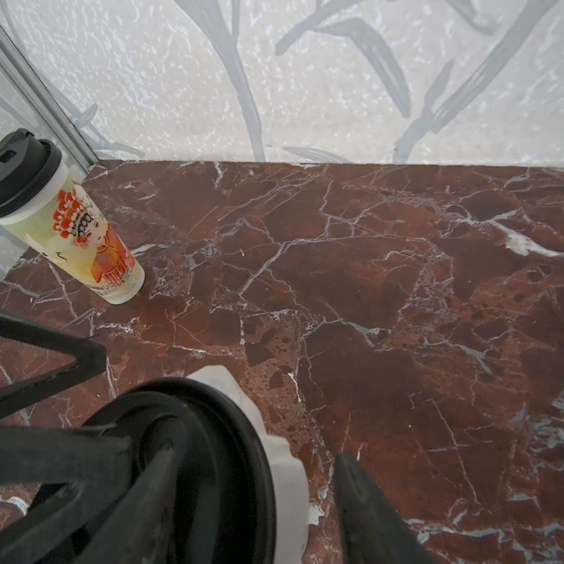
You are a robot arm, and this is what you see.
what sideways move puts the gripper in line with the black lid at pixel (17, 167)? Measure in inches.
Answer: 7.9 left
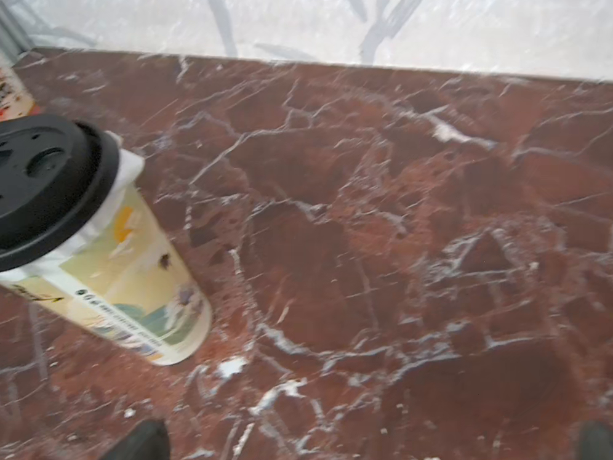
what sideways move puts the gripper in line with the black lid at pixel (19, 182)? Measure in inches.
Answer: 6.6 left
